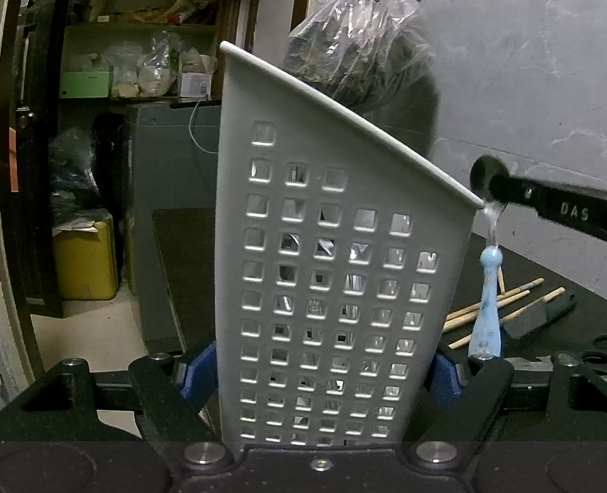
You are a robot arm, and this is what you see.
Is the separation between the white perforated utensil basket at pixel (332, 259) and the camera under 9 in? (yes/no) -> Yes
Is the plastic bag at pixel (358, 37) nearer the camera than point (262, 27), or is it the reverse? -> The plastic bag at pixel (358, 37), it seems.
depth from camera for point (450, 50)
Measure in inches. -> I'd estimate 24 in.
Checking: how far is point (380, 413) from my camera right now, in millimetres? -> Roughly 114 mm.
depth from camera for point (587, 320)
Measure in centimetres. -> 34 cm or so.
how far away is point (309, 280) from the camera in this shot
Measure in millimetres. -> 102 mm from the camera.
